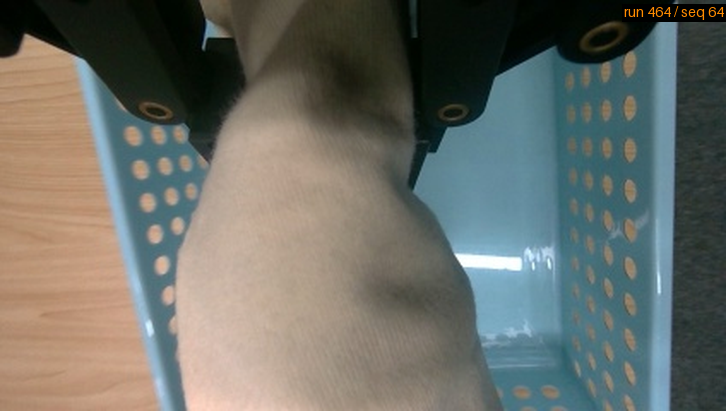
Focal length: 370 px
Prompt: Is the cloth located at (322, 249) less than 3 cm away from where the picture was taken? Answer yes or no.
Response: no

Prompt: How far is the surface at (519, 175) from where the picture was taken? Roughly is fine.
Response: 21 cm

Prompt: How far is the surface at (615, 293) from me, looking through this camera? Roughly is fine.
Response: 15 cm

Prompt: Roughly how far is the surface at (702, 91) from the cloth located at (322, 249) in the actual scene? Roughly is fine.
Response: 103 cm

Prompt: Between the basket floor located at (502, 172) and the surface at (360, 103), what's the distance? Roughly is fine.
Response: 17 cm

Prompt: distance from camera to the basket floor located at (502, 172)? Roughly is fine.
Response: 21 cm

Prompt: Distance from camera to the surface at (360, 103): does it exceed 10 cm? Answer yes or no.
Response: no

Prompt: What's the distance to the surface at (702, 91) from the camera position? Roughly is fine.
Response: 76 cm

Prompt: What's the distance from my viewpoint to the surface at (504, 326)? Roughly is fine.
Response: 23 cm

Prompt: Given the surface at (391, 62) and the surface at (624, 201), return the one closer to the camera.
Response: the surface at (391, 62)

